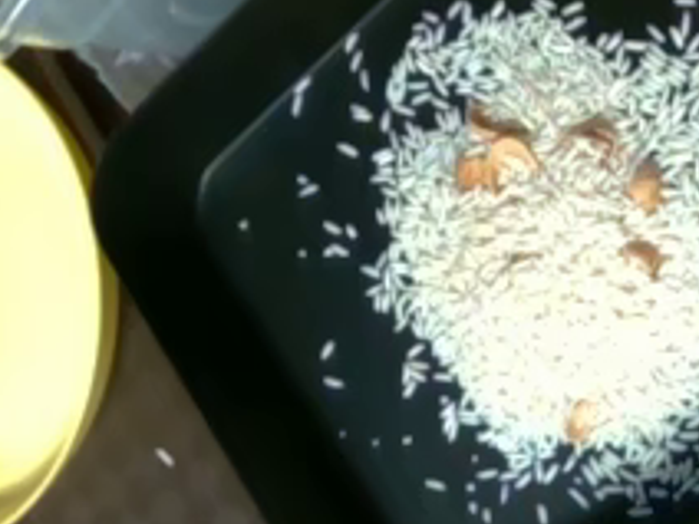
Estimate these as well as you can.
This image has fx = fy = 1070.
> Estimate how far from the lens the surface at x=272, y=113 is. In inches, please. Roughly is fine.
Approximately 13 in.
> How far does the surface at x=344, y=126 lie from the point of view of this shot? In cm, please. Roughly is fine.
Approximately 33 cm.
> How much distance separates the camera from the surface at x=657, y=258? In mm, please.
Approximately 281 mm.
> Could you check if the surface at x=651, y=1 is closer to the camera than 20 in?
Yes.
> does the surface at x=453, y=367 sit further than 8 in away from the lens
Yes.
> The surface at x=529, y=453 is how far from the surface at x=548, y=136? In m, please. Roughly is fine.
Approximately 0.09 m.
